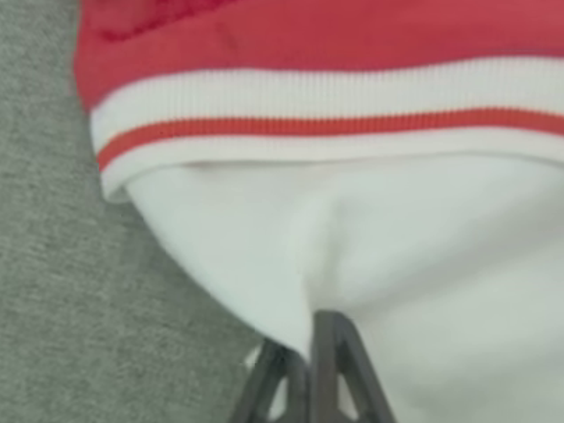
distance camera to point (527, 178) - 129 mm.
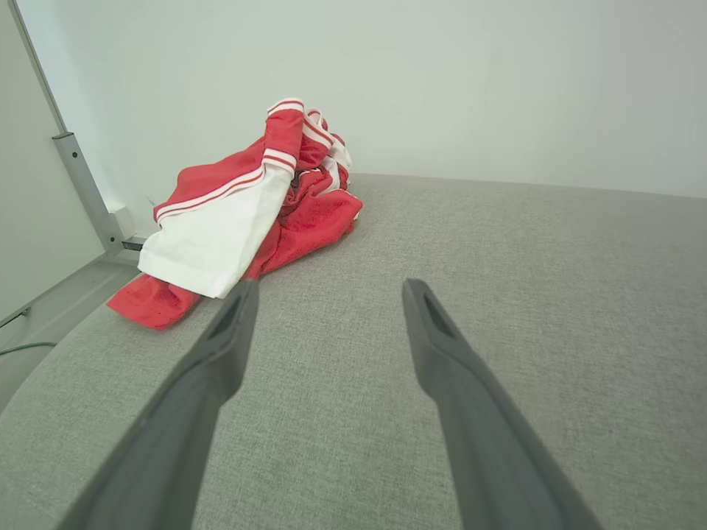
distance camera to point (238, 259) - 284 mm.
